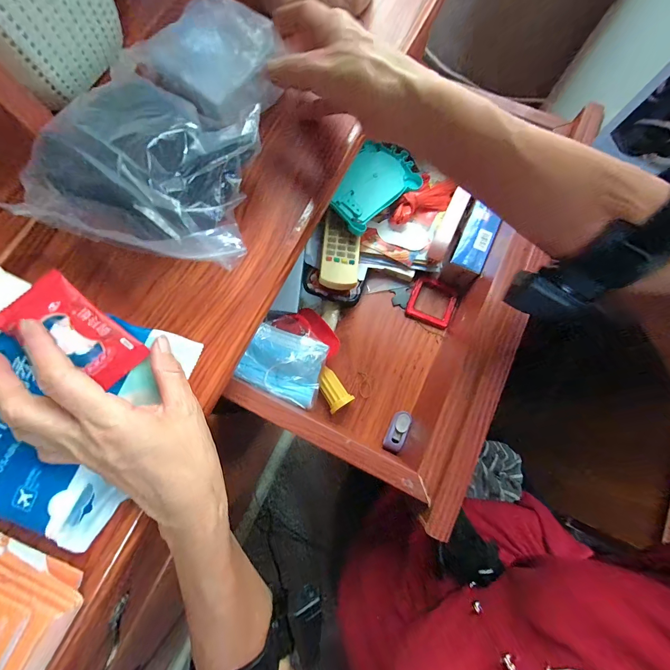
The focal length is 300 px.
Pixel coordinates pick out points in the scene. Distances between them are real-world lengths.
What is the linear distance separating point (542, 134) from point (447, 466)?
26.0 centimetres

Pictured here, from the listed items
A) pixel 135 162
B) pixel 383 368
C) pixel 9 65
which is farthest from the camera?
pixel 383 368

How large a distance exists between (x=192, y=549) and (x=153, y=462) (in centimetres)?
7.2

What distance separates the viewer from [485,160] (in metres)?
0.203

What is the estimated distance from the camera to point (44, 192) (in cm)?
22.0

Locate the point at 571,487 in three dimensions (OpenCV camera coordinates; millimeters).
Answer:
(372, 240, 465)

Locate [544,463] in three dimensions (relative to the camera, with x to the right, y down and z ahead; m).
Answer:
(0.352, 0.216, 0.495)

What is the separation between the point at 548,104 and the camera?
0.551 m

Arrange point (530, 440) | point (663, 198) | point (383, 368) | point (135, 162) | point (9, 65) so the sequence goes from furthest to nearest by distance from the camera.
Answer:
point (530, 440) → point (383, 368) → point (9, 65) → point (135, 162) → point (663, 198)

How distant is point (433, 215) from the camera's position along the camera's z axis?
0.417 meters

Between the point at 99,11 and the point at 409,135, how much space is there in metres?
0.283

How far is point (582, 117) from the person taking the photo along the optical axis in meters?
0.340

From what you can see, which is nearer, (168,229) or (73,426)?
(73,426)

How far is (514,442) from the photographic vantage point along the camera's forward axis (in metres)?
0.534

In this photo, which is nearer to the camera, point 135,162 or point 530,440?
point 135,162

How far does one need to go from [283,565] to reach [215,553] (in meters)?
0.815

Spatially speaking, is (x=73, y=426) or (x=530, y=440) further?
(x=530, y=440)

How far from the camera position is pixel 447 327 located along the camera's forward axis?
1.354 ft

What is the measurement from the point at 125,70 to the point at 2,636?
415 millimetres

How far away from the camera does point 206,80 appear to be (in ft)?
0.851

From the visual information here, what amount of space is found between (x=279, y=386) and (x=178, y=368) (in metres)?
0.144

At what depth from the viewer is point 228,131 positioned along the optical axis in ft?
0.746

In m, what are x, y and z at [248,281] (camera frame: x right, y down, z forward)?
(-0.076, -0.047, 0.258)
